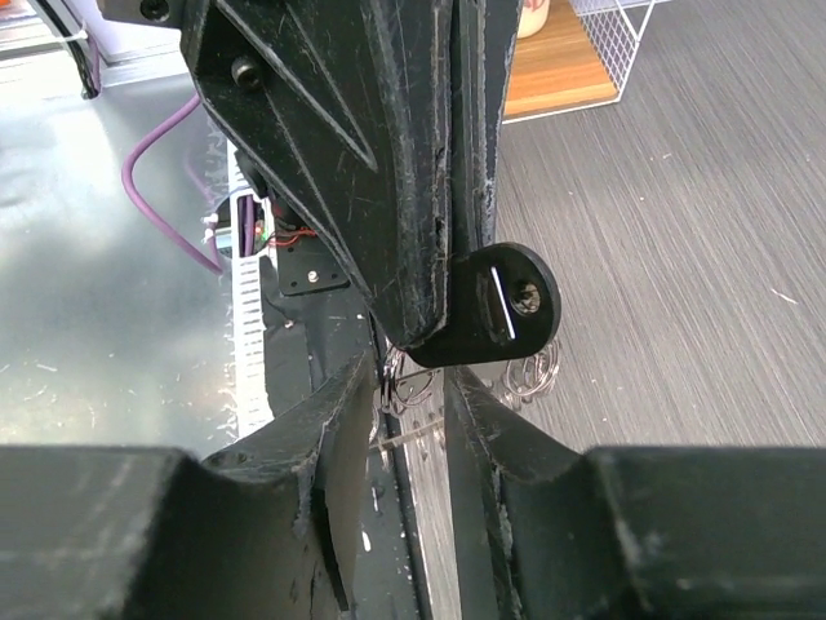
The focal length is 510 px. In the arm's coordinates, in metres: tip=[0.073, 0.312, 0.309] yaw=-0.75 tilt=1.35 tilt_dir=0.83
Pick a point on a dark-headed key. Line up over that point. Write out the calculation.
Dark-headed key: pixel (501, 299)
Going straight down, the gripper lands at: (405, 370)
Offset right in the picture: about 0.022 m
Offset up in the picture: about -0.008 m (measured parallel to the ground, though from here the point appears above the landing spot)
Picture right, in the arm's axes = (cos(yaw), sin(yaw)) = (cos(-0.75), sin(-0.75)) = (0.732, -0.682)
Picture up, in the arm's axes = (-sin(yaw), cos(yaw)) = (0.682, 0.732)
Move = offset right * picture right + offset up * picture up = 0.022 * (0.732, -0.682) + (-0.008) * (0.682, 0.732) = (0.011, -0.021) m
Goal = tip + move = (0.073, 0.312) + (0.011, -0.021) = (0.084, 0.291) m
Length of the move = sqrt(0.011^2 + (-0.021)^2) = 0.024 m
Lined up already (within 0.02 m)? 0.024 >= 0.02, so no
